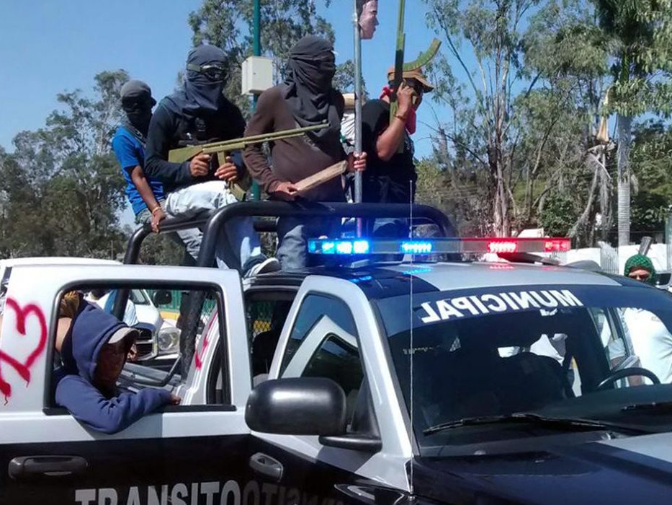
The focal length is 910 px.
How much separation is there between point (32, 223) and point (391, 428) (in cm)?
1896

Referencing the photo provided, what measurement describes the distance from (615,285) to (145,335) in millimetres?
3878

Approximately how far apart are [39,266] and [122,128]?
9.00 feet

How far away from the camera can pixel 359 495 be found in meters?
2.41

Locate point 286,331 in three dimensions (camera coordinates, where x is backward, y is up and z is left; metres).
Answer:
(-3.24, -0.28, 0.18)

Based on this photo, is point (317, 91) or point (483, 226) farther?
point (317, 91)

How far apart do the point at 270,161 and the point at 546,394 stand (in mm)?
2765

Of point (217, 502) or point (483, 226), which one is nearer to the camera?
point (217, 502)

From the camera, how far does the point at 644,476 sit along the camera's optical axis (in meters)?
1.99

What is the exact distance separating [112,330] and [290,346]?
0.74 metres

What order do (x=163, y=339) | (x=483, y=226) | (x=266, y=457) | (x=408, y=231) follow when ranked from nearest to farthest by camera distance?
(x=266, y=457)
(x=483, y=226)
(x=408, y=231)
(x=163, y=339)

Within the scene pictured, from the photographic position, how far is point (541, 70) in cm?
591

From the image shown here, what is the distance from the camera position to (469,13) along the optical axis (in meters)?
5.29

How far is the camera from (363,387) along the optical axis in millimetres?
2693

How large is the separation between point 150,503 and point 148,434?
228 mm

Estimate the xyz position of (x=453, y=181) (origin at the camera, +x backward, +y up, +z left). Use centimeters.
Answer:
(-433, 34, -56)

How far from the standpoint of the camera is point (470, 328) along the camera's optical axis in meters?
2.84

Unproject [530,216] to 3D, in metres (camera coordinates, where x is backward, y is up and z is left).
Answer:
(-4.72, 0.19, -1.01)

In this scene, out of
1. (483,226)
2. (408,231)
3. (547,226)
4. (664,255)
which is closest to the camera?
(483,226)

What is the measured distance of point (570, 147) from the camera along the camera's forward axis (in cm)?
784

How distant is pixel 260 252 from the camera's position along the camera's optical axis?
15.3 feet

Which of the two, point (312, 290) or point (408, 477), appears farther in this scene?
point (312, 290)

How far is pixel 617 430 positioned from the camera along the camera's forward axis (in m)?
2.42
